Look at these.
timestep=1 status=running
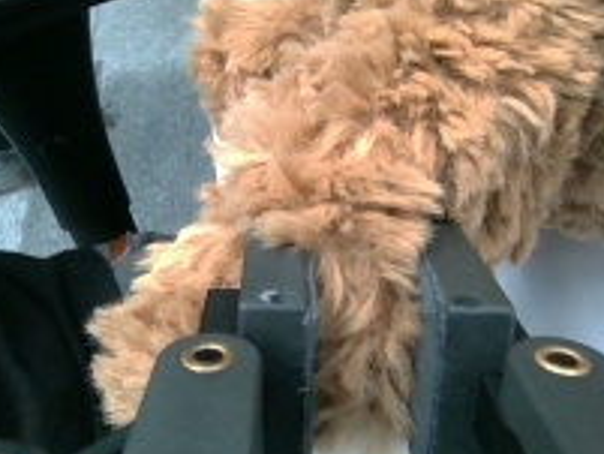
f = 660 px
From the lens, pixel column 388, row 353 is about 3.5 in away.
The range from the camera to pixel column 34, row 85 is 16.9 in.
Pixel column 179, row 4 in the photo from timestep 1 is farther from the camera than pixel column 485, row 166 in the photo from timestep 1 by 57.5 in.
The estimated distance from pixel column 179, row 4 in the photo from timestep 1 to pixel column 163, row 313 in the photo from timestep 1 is 62.2 in.
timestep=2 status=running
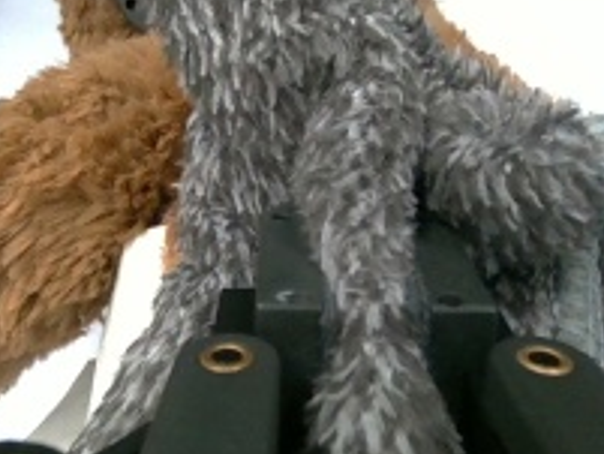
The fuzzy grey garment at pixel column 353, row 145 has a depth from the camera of 3.6 in.
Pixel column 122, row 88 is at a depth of 6.0 in.
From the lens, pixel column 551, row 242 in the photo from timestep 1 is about 9.0 in away.
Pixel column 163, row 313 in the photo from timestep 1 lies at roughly 3.9 in from the camera.
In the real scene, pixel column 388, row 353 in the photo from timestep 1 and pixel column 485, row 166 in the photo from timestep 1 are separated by 1.2 in, point to point.
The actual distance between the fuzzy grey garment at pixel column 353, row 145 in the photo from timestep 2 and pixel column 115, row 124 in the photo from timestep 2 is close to 2.9 in.
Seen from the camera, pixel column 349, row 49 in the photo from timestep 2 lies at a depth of 4.0 in.
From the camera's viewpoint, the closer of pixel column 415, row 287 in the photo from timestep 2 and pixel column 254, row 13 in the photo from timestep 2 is pixel column 415, row 287 in the photo from timestep 2.
